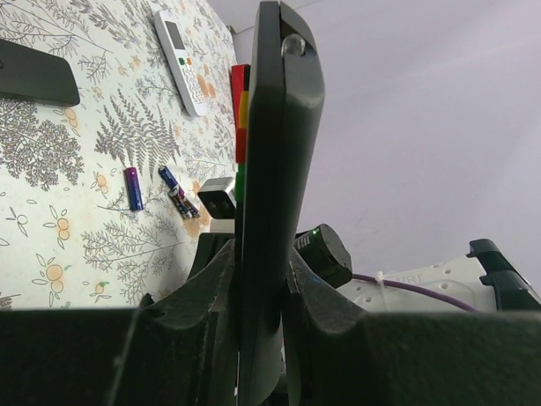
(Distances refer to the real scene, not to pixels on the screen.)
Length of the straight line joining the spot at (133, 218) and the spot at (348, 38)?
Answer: About 71.0 centimeters
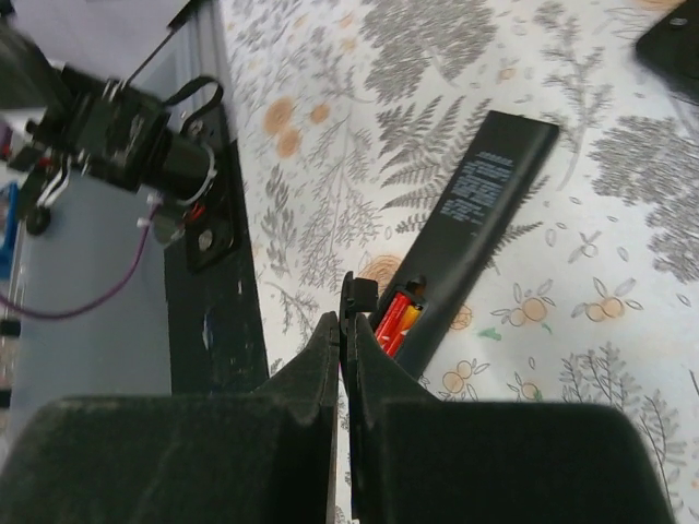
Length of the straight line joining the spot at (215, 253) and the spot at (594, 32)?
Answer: About 33.4 centimeters
